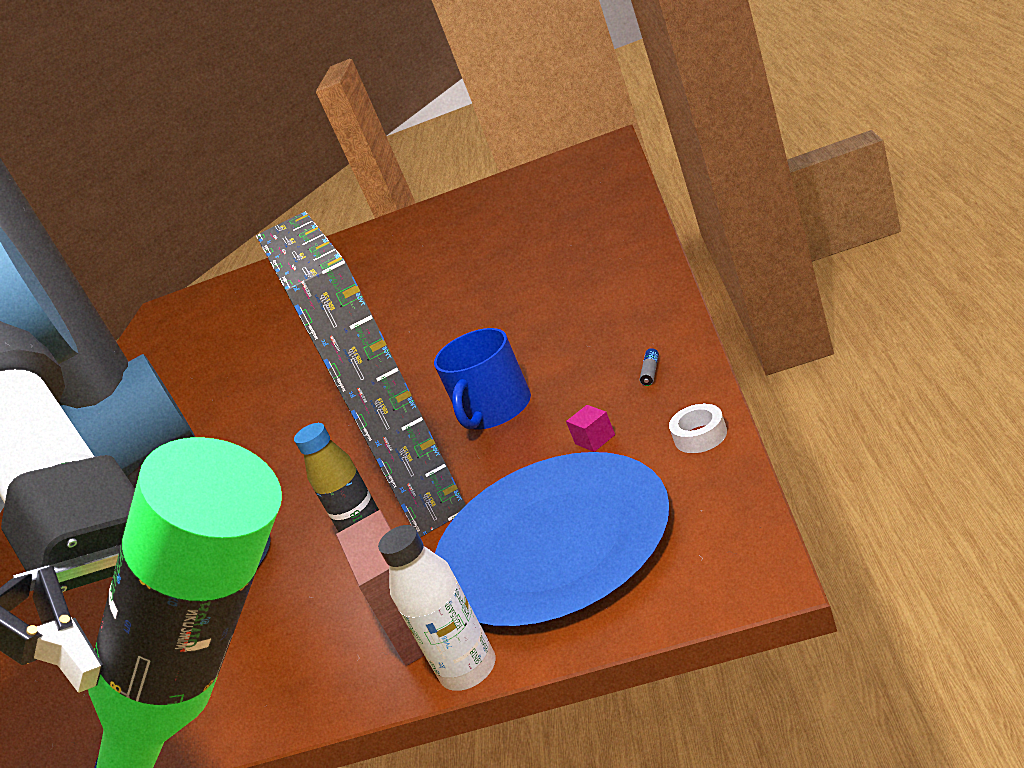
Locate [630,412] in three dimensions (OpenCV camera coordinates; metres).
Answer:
(0.118, 0.028, 1.017)

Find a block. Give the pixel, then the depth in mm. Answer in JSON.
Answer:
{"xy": [590, 428], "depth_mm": 972}

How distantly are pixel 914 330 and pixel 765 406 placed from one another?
371 millimetres

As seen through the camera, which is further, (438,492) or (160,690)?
(438,492)

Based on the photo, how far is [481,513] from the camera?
0.945 metres

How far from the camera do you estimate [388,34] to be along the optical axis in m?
5.339

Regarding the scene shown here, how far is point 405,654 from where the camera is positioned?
822mm

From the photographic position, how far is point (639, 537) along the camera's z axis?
2.748 ft

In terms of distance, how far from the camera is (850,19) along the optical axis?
4161 millimetres

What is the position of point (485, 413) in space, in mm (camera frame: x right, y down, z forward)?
(-28, 31, 1080)

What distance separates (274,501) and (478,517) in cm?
50.7

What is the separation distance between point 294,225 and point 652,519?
1.444 feet

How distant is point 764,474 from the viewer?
2.837 ft

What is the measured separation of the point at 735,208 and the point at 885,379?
471mm

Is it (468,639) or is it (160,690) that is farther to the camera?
(468,639)

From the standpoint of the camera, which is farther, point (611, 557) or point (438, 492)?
point (438, 492)

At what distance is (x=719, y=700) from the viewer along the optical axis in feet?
5.209

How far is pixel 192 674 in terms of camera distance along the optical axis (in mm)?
472
